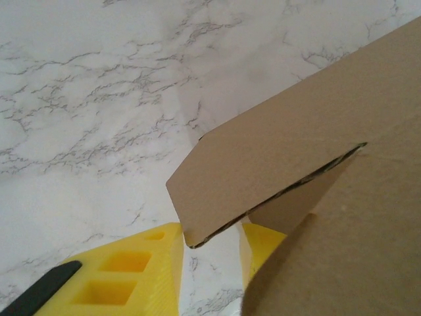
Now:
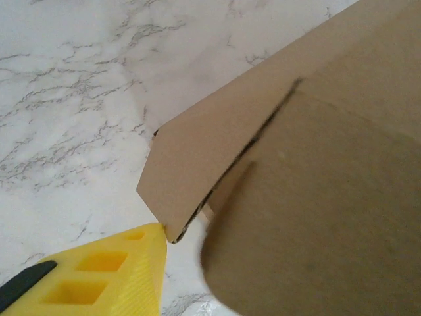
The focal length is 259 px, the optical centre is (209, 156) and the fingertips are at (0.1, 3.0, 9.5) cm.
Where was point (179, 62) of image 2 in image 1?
[234, 58]
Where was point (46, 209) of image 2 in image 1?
[106, 193]
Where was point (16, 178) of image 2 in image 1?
[83, 163]
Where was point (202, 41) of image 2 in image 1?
[258, 38]
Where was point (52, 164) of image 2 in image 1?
[113, 153]
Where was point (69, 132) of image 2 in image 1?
[129, 124]
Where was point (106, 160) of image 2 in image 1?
[161, 152]
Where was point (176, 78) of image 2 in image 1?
[230, 75]
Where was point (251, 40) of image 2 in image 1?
[308, 36]
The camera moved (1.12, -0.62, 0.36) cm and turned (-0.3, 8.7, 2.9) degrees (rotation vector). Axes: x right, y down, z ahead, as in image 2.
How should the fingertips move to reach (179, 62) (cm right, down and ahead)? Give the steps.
Match in image 1: (234, 58)
Lens distortion: small
Without the rotation = (234, 58) rotated by (0.3, -8.7, -2.9) degrees = (190, 56)
Parallax in x = 190 − 179 = 11 px
Pixels from centre = 190 − 209 = -19 px
Depth = (focal length × move right − pixels from centre × move ahead) ÷ parallax = (259 × 1.12 − (-19) × 0.36) ÷ 11 = (290.08 − (-6.84)) ÷ 11 = 296.92 ÷ 11 = 27.0 cm
Right of the camera = (x − centre x) × depth ÷ focal length = (179 − 209) × 27.0 ÷ 259 = -3.1 cm
Down from the camera = (y − centre y) × depth ÷ focal length = (62 − 156) × 27.0 ÷ 259 = -9.8 cm
From the fingertips = (right, down, depth) − fingertips = (-3.1, -9.8, 27.0) − (0.1, 3.0, 9.5) = (-3.2, -12.8, 17.5) cm
If I closed now, would that point be between the fingertips? no
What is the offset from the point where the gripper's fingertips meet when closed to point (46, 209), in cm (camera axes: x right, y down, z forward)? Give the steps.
Match in image 1: (106, 193)
Lens distortion: small, but the point shifts too little to triangulate reliably
Depth ≈ 22.2 cm
Right of the camera ≈ -14.2 cm
Down from the camera ≈ 4.5 cm
From the fingertips = (right, down, depth) − fingertips = (-14.2, 4.5, 22.2) − (0.1, 3.0, 9.5) = (-14.3, 1.5, 12.7) cm
If I closed now, would that point be between the fingertips? no
